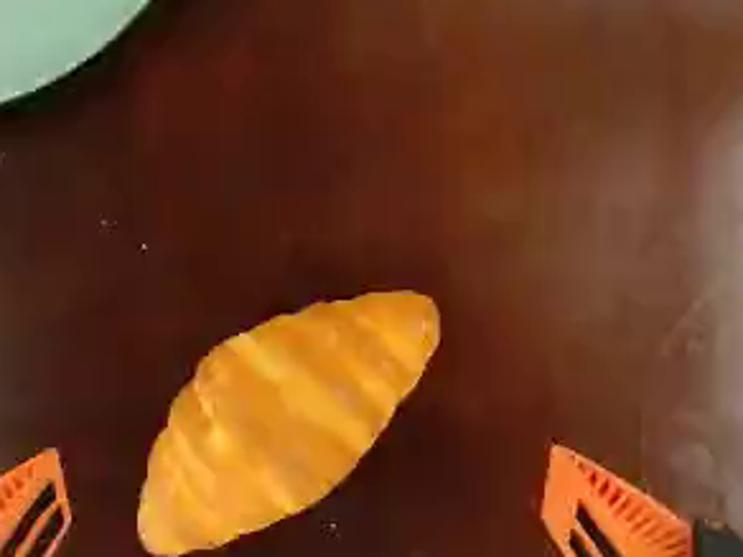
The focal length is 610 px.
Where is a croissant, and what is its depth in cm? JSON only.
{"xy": [276, 415], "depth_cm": 20.7}
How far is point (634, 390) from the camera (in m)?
0.24
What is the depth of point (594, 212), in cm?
23.9
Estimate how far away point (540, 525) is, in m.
0.25
